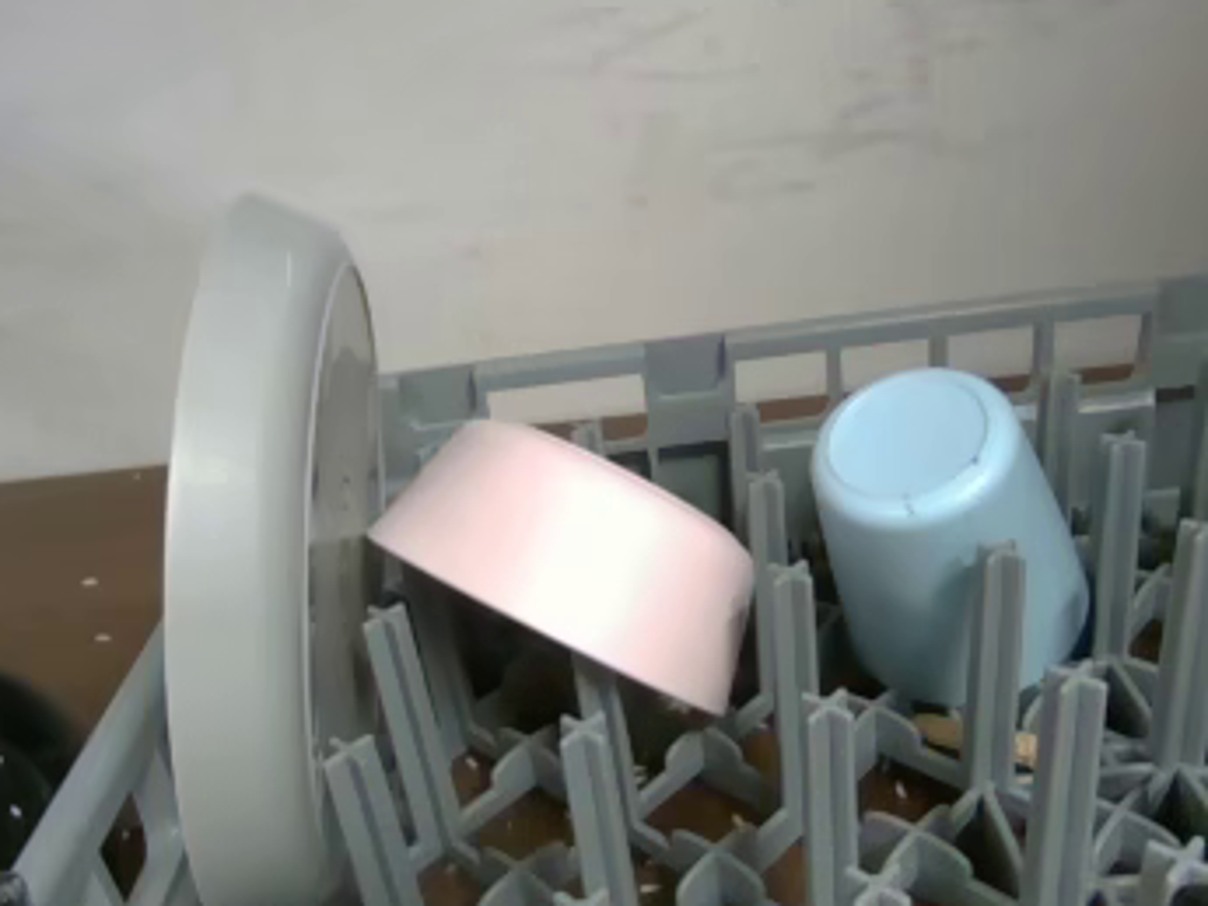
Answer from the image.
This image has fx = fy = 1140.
(1) The plate at [260, 561] and the bowl at [575, 561]: which of them is farther from the lens? Return JSON.
Solution: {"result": "bowl"}
(2) how far away is the cup at [943, 526] from the camera in this shot
Answer in cm. Return JSON.
Solution: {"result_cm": 29.9}
